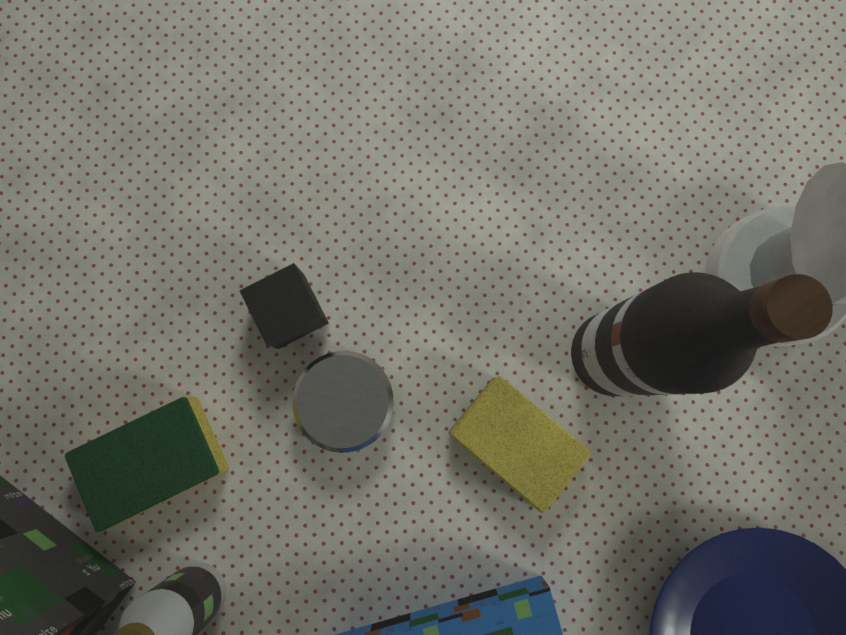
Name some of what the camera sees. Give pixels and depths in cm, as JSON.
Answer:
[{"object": "can", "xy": [343, 401], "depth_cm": 56.8}, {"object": "bottle", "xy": [694, 334], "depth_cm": 38.2}]

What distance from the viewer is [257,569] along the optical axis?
0.58 m

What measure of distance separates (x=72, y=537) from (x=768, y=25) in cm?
78.2

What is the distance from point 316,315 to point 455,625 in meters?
0.27

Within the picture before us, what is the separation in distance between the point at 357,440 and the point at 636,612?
0.28 metres

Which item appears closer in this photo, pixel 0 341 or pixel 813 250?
pixel 813 250

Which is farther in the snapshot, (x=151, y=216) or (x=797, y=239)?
(x=151, y=216)

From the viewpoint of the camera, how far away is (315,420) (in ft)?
1.86

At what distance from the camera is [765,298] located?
313 millimetres

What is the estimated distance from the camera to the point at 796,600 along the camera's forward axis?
1.903ft

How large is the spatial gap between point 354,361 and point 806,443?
0.40 meters

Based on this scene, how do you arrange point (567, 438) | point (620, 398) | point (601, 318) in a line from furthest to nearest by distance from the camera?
point (620, 398) → point (567, 438) → point (601, 318)

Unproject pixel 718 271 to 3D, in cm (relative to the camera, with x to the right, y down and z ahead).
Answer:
(25.5, -4.0, 58.7)

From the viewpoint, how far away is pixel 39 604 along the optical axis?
469mm

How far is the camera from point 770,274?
0.55 m

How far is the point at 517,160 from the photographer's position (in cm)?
63.1

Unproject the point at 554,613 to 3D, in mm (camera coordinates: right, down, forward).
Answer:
(105, 236, 544)

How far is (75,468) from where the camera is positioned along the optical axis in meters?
0.56
